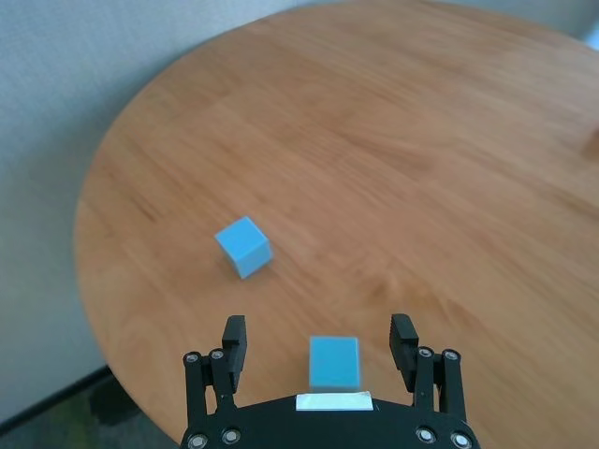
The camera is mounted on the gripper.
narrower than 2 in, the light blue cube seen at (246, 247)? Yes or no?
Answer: Yes
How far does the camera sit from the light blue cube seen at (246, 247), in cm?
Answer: 27.6
